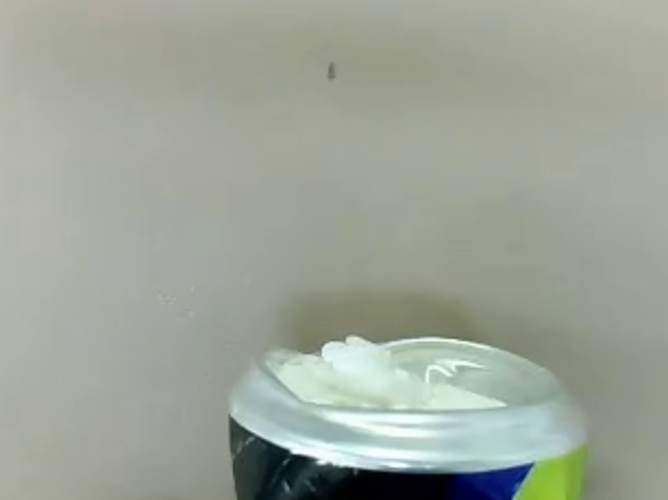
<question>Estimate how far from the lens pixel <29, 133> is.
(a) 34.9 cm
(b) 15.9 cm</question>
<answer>b</answer>
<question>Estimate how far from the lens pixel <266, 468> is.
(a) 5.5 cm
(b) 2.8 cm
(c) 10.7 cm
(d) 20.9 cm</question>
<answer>c</answer>
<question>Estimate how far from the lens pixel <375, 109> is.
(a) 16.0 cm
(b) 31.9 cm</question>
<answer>a</answer>
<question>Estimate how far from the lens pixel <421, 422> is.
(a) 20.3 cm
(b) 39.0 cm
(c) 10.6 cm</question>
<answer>c</answer>
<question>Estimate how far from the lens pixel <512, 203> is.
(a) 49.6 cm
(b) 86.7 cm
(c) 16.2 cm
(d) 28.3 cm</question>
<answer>c</answer>
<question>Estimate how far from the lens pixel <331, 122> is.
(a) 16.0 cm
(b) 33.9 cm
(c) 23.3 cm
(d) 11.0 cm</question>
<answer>a</answer>
